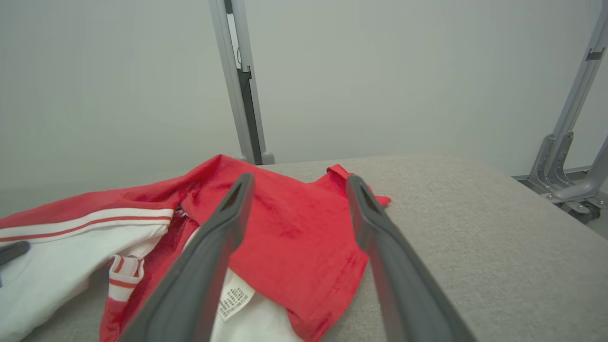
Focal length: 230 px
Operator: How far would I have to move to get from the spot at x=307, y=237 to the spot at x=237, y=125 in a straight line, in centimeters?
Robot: Approximately 58.2 centimeters.
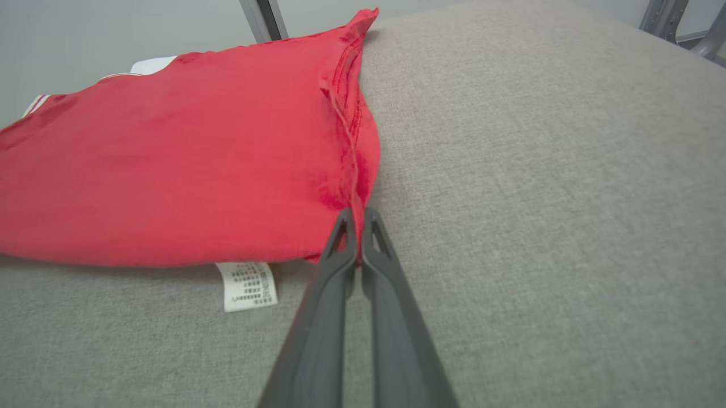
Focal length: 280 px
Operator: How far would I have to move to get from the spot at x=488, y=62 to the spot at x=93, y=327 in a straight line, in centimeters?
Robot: Approximately 30.4 centimeters.
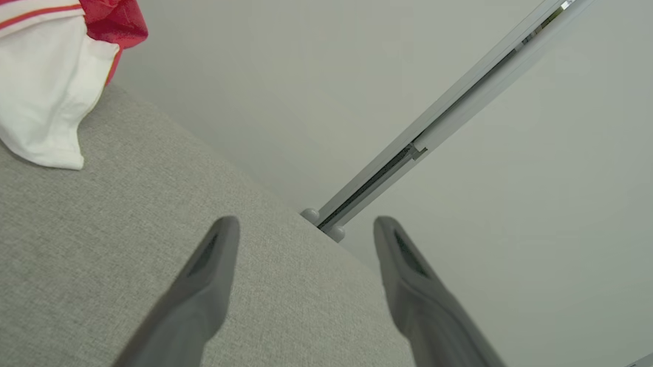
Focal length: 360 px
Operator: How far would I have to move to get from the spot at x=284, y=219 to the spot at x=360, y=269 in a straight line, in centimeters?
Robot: Approximately 13.3 centimeters.
